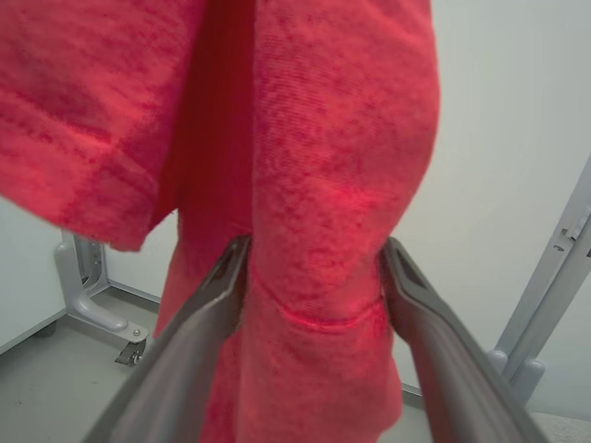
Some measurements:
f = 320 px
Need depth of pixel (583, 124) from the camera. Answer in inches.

Maybe 18.1 inches.

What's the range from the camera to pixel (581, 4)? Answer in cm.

Pixel (581, 4) sits about 41.8 centimetres away.

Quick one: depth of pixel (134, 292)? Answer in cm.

Roughly 89.0 centimetres.

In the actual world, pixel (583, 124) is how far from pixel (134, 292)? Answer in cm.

Just about 105.8 centimetres.

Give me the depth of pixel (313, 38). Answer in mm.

The camera is 72 millimetres from pixel (313, 38).

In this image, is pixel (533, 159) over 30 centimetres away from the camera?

Yes

